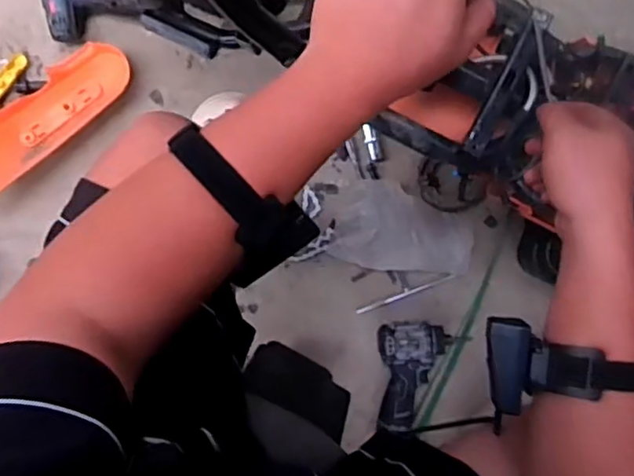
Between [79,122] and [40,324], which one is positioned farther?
[79,122]

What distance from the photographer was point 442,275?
1.057 metres

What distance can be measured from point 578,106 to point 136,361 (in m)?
0.381

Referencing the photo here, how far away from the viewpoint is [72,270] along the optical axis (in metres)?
0.344

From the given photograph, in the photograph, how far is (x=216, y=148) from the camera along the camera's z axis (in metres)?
0.376

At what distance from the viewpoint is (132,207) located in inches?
14.27

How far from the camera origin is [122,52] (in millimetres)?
1024

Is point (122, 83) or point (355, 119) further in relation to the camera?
point (122, 83)

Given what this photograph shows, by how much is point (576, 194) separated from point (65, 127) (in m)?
0.876

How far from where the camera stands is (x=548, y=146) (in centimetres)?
48.2

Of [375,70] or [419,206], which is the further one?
[419,206]

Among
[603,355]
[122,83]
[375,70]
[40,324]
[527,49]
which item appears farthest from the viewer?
[122,83]

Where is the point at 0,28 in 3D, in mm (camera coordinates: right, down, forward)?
(-543, -358, 1076)

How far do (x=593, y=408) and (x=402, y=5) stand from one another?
308mm

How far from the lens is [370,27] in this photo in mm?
378

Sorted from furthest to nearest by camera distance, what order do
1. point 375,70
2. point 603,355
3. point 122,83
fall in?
point 122,83, point 603,355, point 375,70

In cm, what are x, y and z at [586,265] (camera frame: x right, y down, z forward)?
(20.0, 2.0, 46.5)

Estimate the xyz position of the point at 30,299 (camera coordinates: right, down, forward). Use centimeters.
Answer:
(-15.1, 3.2, 33.1)

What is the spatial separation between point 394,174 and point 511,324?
0.586 m

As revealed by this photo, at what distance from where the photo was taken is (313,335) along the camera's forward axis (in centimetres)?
109.2

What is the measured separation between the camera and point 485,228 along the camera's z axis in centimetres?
108.7

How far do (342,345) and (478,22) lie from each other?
0.755 m

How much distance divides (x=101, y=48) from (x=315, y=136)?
787 mm
